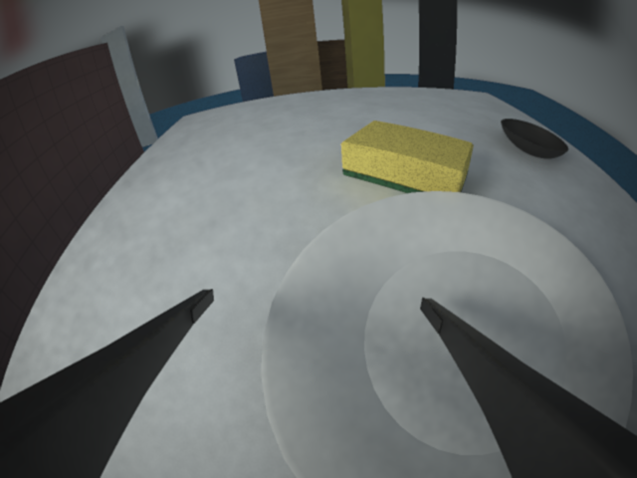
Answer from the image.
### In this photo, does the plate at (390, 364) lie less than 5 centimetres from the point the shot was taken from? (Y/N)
N

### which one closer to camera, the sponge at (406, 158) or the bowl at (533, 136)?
The sponge.

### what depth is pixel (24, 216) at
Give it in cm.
It's about 22.5 centimetres away.

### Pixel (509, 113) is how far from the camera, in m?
0.377 metres, roughly.

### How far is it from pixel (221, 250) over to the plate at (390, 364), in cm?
13.3 centimetres

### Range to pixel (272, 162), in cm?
About 26.9 centimetres.

